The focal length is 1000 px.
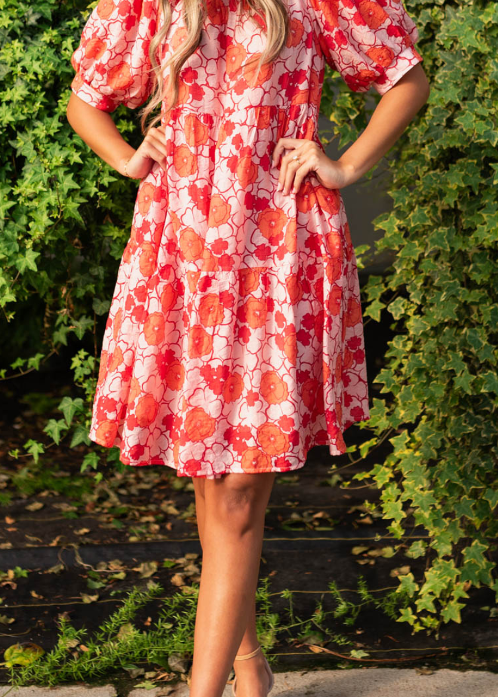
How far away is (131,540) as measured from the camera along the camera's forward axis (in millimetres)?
3440

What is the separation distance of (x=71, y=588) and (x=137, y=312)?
4.36 feet

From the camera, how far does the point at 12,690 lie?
256cm

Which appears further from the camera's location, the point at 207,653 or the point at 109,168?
the point at 109,168

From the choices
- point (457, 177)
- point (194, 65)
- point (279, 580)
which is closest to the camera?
point (194, 65)

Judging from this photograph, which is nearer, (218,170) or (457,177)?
(218,170)

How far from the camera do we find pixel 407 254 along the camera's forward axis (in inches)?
105

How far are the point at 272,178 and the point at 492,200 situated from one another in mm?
827

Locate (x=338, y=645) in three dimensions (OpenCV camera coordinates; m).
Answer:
(0.24, 0.80, 2.79)

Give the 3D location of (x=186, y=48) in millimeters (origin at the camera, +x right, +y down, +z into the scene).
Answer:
(-122, -583, 1904)

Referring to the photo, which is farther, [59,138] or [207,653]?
[59,138]

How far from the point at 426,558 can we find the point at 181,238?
1653mm

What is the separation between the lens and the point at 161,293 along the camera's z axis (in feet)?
6.72

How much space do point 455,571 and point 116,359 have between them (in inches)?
46.7

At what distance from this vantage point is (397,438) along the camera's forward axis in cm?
278

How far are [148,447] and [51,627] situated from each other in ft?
3.28

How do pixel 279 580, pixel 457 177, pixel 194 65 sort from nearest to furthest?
pixel 194 65, pixel 457 177, pixel 279 580

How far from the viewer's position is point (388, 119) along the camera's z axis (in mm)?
2122

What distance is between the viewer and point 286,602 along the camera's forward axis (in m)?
2.99

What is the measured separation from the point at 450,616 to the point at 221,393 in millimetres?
1129

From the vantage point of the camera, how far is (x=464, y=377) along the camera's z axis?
2.62 metres

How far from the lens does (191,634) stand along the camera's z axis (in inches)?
109

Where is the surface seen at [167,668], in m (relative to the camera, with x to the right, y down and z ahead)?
(-0.21, 0.83, 2.67)
